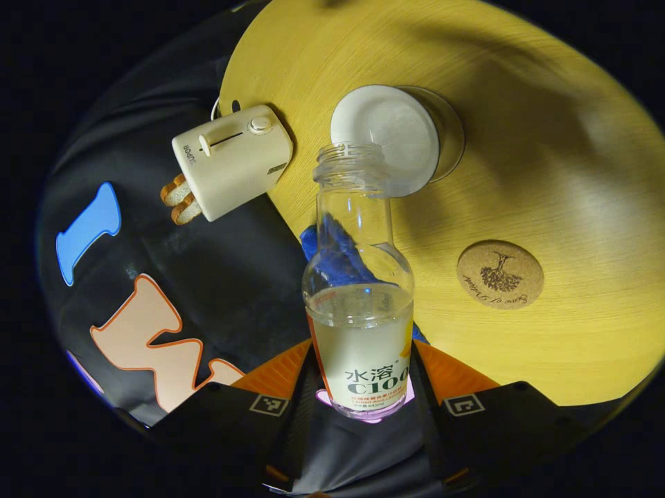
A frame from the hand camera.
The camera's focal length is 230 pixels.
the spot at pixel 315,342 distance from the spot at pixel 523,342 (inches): 10.4
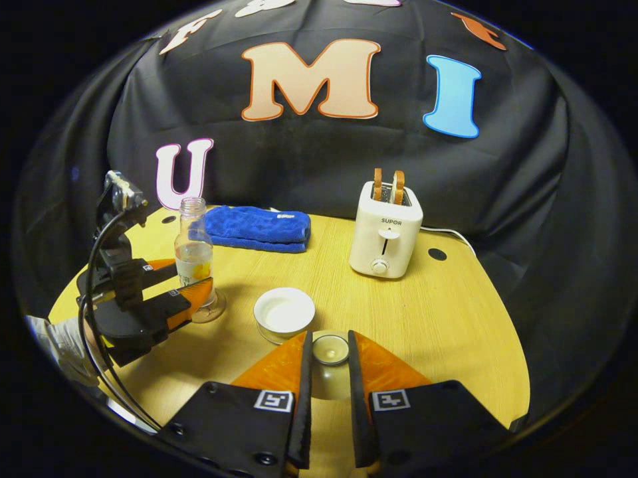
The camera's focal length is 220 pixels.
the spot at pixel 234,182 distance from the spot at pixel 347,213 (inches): 16.1
